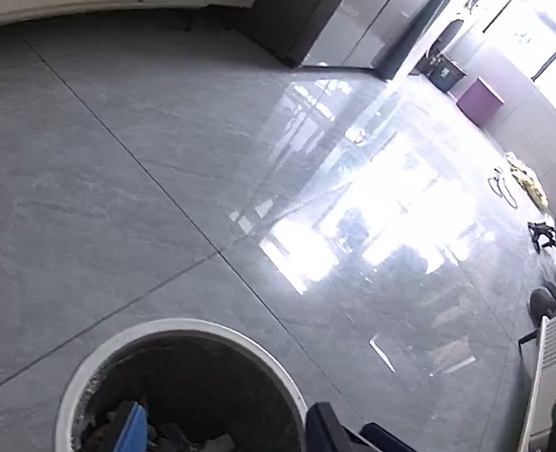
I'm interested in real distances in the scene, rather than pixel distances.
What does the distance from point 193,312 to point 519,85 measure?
3679mm

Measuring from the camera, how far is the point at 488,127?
3333mm

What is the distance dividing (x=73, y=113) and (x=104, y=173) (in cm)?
22.3

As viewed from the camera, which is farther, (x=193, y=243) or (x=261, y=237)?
(x=261, y=237)

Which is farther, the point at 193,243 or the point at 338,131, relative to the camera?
the point at 338,131

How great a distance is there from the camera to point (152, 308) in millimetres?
662

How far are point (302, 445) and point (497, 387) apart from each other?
1026 millimetres

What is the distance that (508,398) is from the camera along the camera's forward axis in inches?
42.10

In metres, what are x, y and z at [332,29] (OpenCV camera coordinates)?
(0.249, -0.849, 1.559)

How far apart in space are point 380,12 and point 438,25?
75.3 cm

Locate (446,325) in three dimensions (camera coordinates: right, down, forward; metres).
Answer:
(0.513, 0.273, 1.100)

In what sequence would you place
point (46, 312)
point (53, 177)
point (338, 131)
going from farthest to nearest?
point (338, 131) → point (53, 177) → point (46, 312)

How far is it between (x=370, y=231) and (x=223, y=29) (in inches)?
44.52

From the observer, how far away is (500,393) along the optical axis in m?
1.060

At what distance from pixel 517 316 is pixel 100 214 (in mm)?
1571

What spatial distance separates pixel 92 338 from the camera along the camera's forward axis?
57.0cm

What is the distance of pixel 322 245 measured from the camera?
100.9 cm

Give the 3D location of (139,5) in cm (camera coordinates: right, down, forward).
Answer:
(-43.5, -78.3, 117.2)

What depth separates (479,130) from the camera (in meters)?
3.148

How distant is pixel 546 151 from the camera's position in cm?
305.7

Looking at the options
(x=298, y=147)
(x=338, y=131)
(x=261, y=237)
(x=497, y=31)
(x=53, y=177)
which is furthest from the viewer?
(x=497, y=31)

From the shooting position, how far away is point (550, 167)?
3075mm

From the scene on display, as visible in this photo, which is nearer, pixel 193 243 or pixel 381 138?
pixel 193 243
